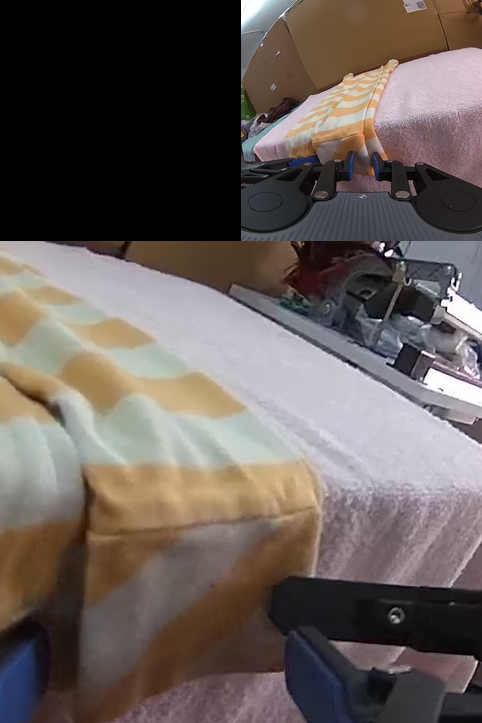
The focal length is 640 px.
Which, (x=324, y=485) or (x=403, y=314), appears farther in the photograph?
(x=403, y=314)

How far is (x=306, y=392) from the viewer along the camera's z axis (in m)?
0.369

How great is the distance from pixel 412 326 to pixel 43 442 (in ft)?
2.231

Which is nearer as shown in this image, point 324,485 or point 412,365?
point 324,485

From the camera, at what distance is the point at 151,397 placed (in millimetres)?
205

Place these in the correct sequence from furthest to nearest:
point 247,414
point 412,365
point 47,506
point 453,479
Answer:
point 412,365 → point 453,479 → point 247,414 → point 47,506

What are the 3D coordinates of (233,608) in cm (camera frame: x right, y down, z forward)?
(-0.2, 3.7, 18.6)

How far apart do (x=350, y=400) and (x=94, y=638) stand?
11.84 inches

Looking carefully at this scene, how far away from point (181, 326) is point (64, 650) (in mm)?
289

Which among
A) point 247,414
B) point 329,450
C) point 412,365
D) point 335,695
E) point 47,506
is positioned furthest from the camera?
point 412,365

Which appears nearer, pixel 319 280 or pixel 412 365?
pixel 412 365

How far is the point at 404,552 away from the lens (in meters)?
0.299

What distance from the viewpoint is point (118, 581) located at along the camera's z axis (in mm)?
148

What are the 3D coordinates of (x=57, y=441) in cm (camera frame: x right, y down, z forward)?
(-4.3, -1.0, 14.8)

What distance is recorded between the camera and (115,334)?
0.828ft

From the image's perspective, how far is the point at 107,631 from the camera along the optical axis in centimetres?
14.8

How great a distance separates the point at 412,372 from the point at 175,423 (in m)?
0.510

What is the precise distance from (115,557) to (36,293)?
0.580 feet

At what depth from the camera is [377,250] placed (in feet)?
2.313

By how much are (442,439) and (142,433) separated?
0.309 meters

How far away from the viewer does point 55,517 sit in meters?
0.139

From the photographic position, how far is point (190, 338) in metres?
0.372

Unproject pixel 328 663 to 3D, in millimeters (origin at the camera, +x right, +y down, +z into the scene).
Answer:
(17, 34, 116)
